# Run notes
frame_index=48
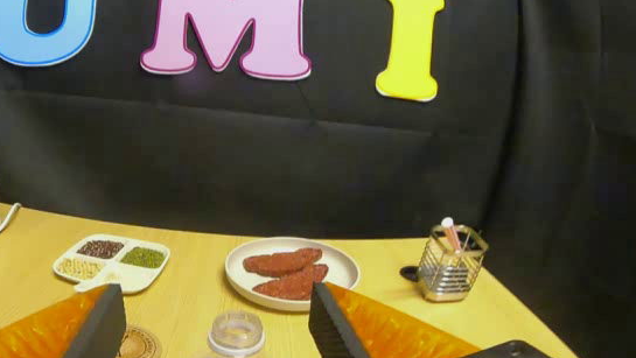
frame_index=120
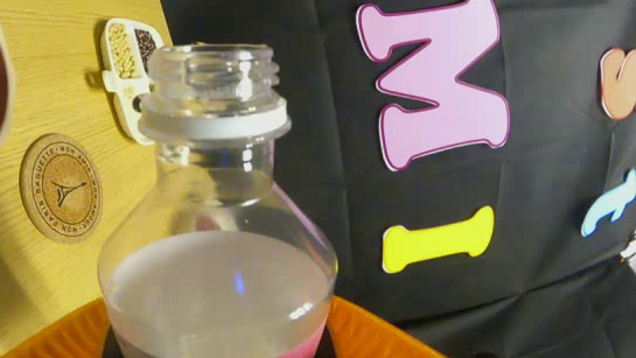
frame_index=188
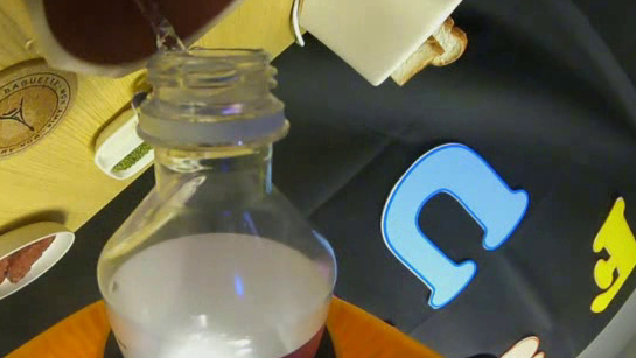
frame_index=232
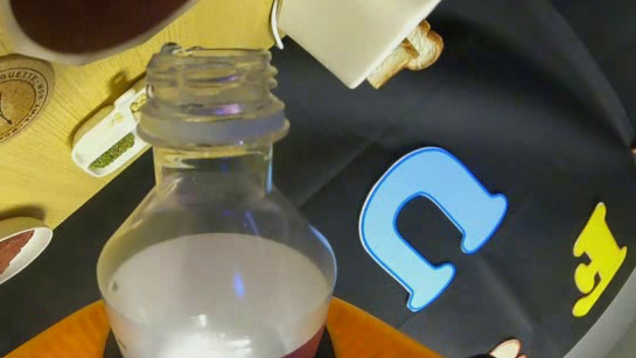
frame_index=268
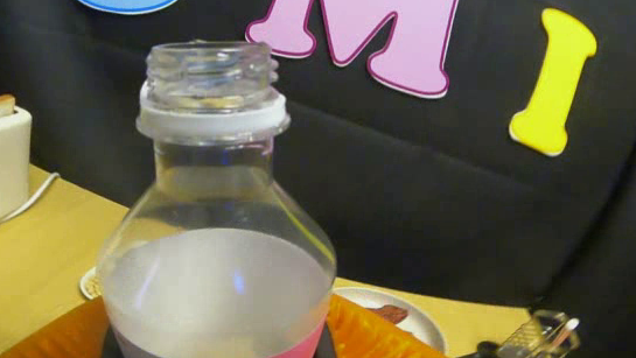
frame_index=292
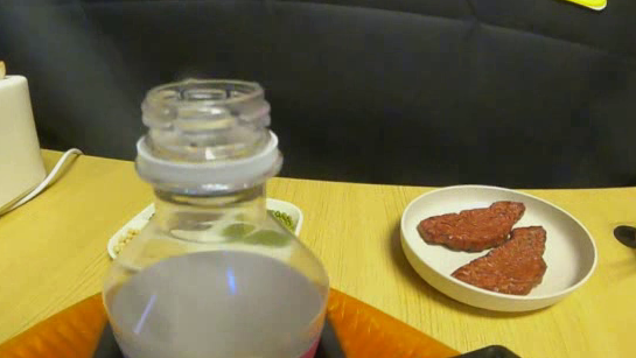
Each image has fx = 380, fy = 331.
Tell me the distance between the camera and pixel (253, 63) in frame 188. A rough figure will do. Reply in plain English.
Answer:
Estimated at 8 cm.
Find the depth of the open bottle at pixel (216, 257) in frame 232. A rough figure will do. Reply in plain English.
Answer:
It's about 8 cm away.
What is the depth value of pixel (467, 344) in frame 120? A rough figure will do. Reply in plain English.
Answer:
It's roughly 95 cm from the lens.
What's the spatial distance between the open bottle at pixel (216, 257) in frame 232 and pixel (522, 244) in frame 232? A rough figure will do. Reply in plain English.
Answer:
93 cm or so.
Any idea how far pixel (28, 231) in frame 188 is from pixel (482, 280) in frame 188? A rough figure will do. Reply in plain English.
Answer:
Looks like 82 cm.
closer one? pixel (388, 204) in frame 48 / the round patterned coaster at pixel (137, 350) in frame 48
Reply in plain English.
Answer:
The round patterned coaster at pixel (137, 350) in frame 48.
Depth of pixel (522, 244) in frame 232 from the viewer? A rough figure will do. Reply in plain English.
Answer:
Roughly 83 cm from the viewpoint.
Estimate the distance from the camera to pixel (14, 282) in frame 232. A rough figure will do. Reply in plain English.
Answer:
About 54 cm.
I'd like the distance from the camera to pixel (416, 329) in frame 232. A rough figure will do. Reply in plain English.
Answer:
75 cm from the camera.
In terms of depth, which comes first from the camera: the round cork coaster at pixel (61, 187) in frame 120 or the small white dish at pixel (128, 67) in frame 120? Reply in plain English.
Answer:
Pretty sure it's the round cork coaster.
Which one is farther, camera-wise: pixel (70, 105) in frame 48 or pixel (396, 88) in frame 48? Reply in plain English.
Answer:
I'd go with pixel (396, 88) in frame 48.
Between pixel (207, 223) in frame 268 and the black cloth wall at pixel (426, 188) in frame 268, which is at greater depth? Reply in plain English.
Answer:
The more distant is the black cloth wall at pixel (426, 188) in frame 268.
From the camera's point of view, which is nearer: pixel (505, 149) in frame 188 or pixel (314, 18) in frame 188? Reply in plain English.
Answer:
Looks like pixel (314, 18) in frame 188.
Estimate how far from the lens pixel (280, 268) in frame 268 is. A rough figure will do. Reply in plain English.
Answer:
Roughly 9 cm from the viewpoint.
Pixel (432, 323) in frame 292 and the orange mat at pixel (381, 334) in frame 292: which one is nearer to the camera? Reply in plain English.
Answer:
Pretty sure it's the orange mat at pixel (381, 334) in frame 292.
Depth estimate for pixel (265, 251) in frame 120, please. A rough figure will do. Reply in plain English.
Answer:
Somewhere near 9 cm.
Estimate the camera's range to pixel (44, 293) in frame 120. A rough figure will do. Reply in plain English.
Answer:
Pixel (44, 293) in frame 120 sits about 20 cm away.
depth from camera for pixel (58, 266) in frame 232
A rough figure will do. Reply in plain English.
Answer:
Its depth is about 57 cm.
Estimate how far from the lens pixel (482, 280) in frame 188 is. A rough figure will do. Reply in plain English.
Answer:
76 cm, roughly.
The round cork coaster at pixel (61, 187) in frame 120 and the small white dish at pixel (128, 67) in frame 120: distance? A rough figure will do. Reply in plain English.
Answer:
Around 20 cm.
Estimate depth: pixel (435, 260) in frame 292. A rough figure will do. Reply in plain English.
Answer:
Its depth is about 32 cm.
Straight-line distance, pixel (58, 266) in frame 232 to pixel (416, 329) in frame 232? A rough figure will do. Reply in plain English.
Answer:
Close to 72 cm.
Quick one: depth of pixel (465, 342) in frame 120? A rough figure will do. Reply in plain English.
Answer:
Estimated at 96 cm.
